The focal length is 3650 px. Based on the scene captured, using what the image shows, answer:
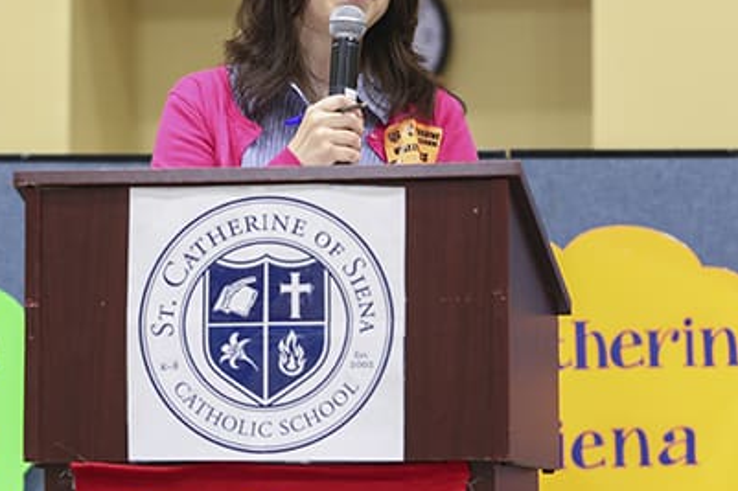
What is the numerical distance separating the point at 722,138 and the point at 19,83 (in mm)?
2377

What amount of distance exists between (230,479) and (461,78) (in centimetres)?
858

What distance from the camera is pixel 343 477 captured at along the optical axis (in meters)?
4.24

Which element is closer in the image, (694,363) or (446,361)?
(446,361)

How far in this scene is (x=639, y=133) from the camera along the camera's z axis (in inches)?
448

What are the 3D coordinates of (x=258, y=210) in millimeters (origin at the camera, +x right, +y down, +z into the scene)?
(-128, -41, 4240)

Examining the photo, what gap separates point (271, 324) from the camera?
4.21 meters

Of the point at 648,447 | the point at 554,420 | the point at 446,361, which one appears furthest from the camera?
the point at 648,447

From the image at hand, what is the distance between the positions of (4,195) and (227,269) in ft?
14.0

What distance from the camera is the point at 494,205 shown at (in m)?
4.20

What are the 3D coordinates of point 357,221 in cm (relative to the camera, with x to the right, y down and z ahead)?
(-1, -3, 422)

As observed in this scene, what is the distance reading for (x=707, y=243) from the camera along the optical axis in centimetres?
808

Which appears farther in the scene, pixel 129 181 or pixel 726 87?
pixel 726 87

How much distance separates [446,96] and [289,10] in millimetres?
288

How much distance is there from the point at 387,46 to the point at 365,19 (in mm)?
514

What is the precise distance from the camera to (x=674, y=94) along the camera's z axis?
11.4 metres

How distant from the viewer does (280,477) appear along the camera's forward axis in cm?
424

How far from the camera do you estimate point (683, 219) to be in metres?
8.10

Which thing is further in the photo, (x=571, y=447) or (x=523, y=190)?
(x=571, y=447)

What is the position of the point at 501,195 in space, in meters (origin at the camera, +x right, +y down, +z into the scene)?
(0.15, -0.06, 4.20)

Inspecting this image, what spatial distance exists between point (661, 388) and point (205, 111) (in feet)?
8.95

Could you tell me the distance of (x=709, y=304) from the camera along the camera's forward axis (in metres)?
8.01

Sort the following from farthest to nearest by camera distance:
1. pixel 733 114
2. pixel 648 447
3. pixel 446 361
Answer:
pixel 733 114 > pixel 648 447 > pixel 446 361
